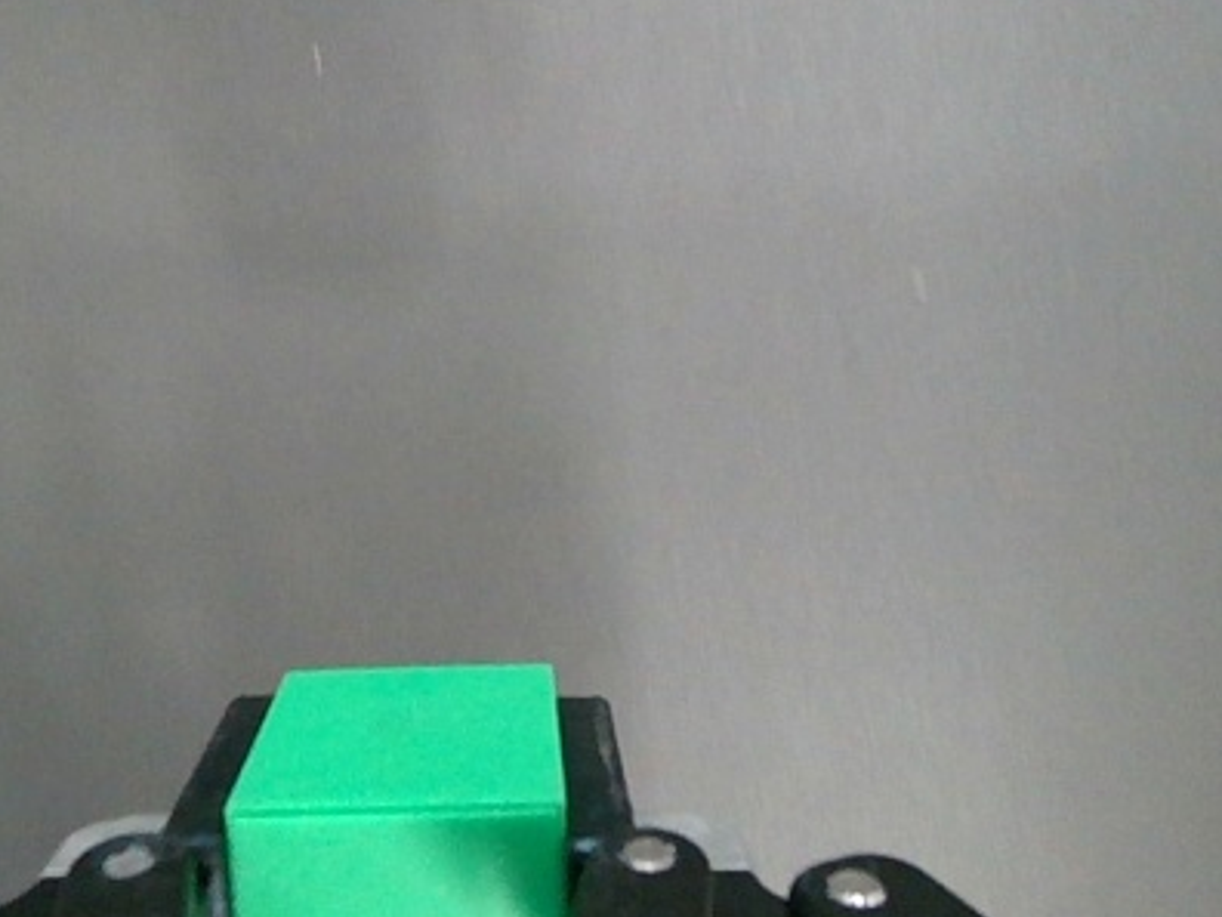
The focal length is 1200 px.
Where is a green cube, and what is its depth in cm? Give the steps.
Location: (396, 813)
Endpoints: (234, 886), (564, 877)
Span in the image = sqrt((564 - 234)**2 + (886 - 877)**2) = 330 px
Real span ~ 3.3 cm
Distance = focal length * real span / span in the image = 1200 * 3.3 / 330 = 12.0 cm
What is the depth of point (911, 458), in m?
0.259
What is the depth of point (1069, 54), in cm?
24.2
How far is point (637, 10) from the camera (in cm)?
24.5
